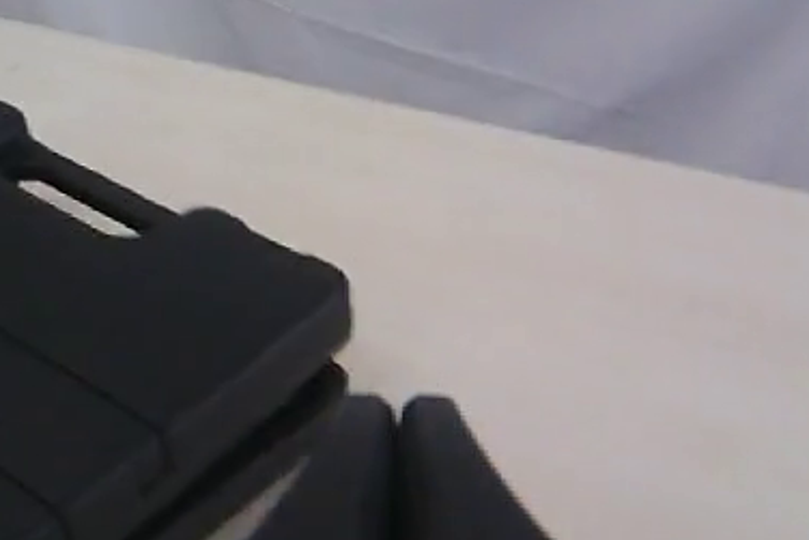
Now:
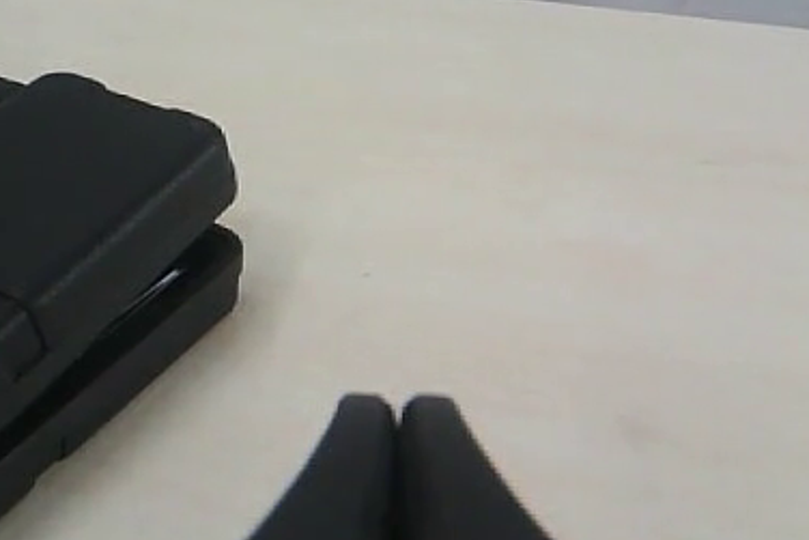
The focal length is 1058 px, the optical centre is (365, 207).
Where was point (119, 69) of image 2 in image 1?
[243, 187]
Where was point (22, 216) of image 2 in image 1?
[161, 343]
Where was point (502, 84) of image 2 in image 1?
[602, 238]
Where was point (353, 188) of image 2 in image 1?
[453, 328]
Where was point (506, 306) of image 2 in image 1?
[591, 467]
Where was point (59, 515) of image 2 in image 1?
out of view
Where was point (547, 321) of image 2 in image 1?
[630, 487]
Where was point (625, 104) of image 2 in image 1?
[722, 270]
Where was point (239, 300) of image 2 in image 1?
hidden
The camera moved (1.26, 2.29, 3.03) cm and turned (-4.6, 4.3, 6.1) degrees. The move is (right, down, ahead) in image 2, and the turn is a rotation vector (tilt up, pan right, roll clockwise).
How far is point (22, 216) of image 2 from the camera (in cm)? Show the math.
In image 1: (161, 343)
Lens distortion: small
Without the rotation = (161, 343) rotated by (4.6, -4.3, -6.1) degrees = (91, 284)
Disparity in x = 91 − 22 = 69 px
Pixels from centre = 91 − 365 = -274 px
Depth = (focal length × move right − pixels from centre × move ahead) ÷ disparity = (1058 × 1.26 − (-274) × 3.03) ÷ 69 = (1333.08 − (-830.22)) ÷ 69 = 2163.3 ÷ 69 = 31.4 cm
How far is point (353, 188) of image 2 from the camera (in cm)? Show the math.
In image 1: (453, 328)
Lens distortion: small
Without the rotation = (453, 328) rotated by (4.6, -4.3, -6.1) degrees = (381, 237)
Disparity in y = 237 − 188 = 49 px
Pixels from centre = 237 − 207 = 30 px
Depth = (focal length × move down − pixels from centre × move ahead) ÷ disparity = (1058 × 2.29 − 30 × 3.03) ÷ 49 = (2422.82 − 90.9) ÷ 49 = 2331.92 ÷ 49 = 47.6 cm
